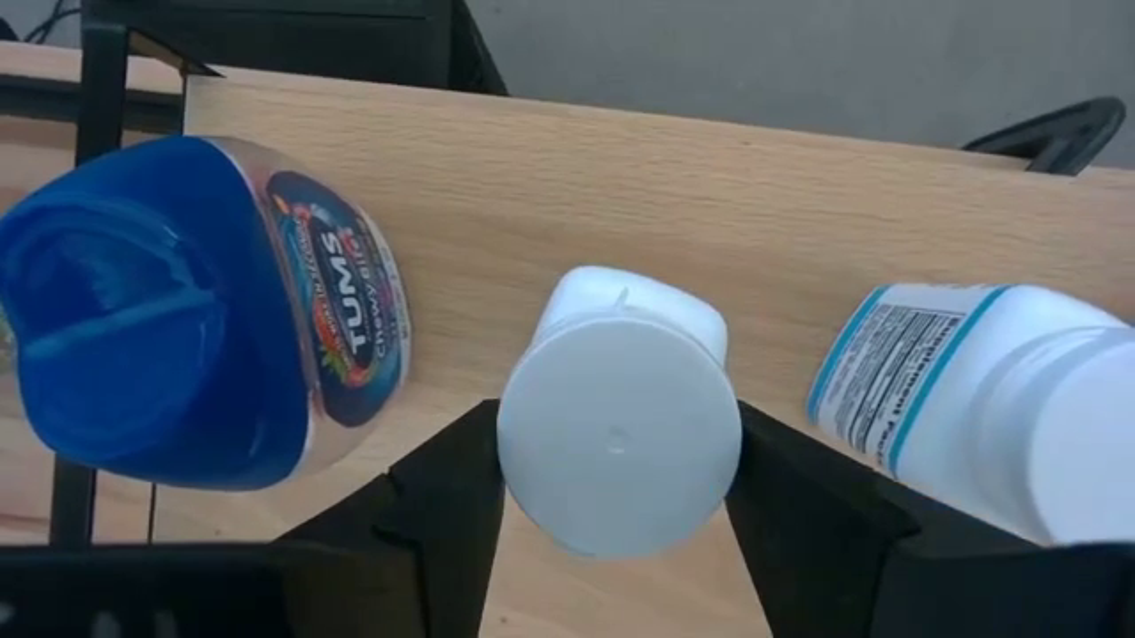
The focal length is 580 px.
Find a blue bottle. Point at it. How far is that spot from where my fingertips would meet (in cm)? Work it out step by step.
Where the fingertips would meet: at (619, 420), depth ≈ 10.9 cm
Blue bottle: at (160, 319), depth ≈ 9.2 cm
Ahead = object depth - fingertip depth = 9.2 - 10.9 = -1.7 cm
Right of the fingertips ≈ -7.5 cm
Down from the fingertips ≈ -1.9 cm
Distance = sqrt(ahead^2 + right^2 + down^2) = sqrt((-1.7)^2 + (-7.5)^2 + (-1.9)^2) = 7.9 cm
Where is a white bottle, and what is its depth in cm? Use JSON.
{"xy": [618, 435], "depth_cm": 9.0}
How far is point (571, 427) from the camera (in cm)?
9.0
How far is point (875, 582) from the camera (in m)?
0.06
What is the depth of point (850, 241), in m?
0.17
